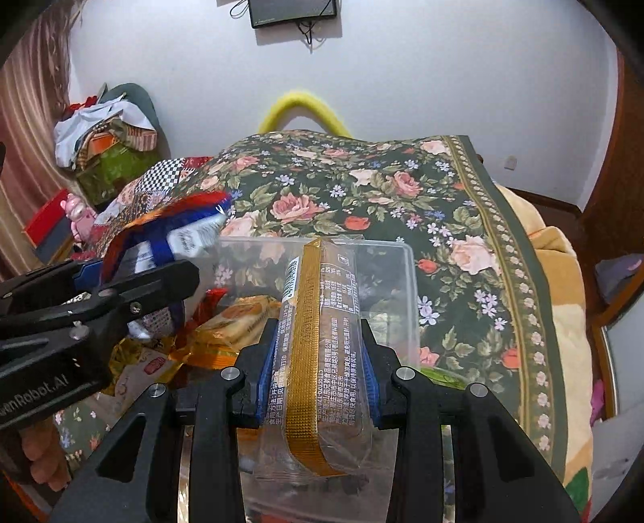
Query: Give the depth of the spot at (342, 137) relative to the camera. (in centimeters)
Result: 60 centimeters
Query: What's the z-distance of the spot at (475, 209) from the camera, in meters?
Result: 0.27 meters
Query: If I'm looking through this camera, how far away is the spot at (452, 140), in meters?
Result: 0.39 meters
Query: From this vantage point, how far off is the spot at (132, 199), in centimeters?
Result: 75 centimeters
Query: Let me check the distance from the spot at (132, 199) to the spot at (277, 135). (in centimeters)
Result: 66 centimeters
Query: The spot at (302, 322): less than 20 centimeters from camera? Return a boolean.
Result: true
